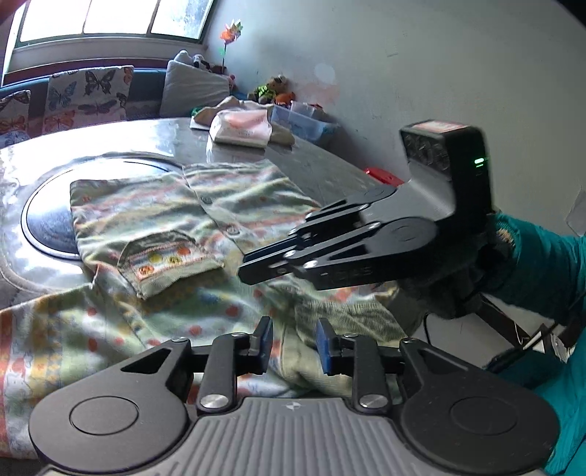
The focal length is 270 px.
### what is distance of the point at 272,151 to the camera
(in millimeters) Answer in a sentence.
The point at 272,151 sits 570 millimeters from the camera.

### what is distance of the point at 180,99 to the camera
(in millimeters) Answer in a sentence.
The point at 180,99 sits 1572 millimeters from the camera.

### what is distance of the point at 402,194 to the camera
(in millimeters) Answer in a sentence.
The point at 402,194 sits 205 millimeters from the camera.

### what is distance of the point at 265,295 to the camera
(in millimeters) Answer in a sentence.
The point at 265,295 sits 220 millimeters from the camera.

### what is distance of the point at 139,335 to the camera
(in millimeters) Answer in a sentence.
The point at 139,335 sits 149 millimeters from the camera.

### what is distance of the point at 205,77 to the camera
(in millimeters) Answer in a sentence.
The point at 205,77 sits 1671 millimeters from the camera.

